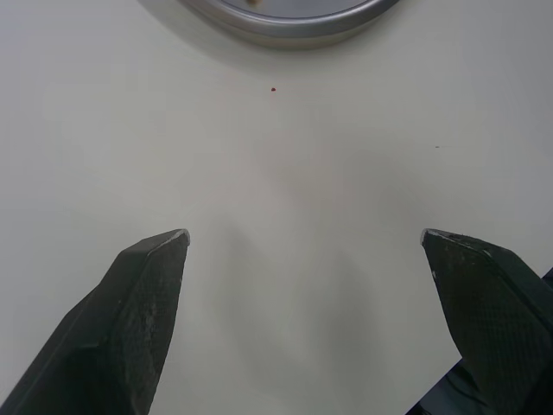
Guess how far the spot at (441, 291) is from the lens. [centimetres] A rough figure will do. Answer in JSON. Answer: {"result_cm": 9}
Let me know the depth of the spot at (360, 296). [centimetres] A rough figure will do. Answer in JSON. Answer: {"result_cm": 15}
The spot at (168, 327) — depth? [centimetres] A rough figure will do. Answer in JSON. Answer: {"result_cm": 8}
I need to know which of the spot at (307, 317) and the spot at (487, 354) is farther from the camera. Answer in JSON. Answer: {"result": "spot at (307, 317)"}
Camera-to-spot at (293, 47) range? [centimetres] A rough figure will do. Answer in JSON. Answer: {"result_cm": 17}
Range to the spot at (277, 27)? [centimetres] A rough figure will do. Answer in JSON. Answer: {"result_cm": 15}
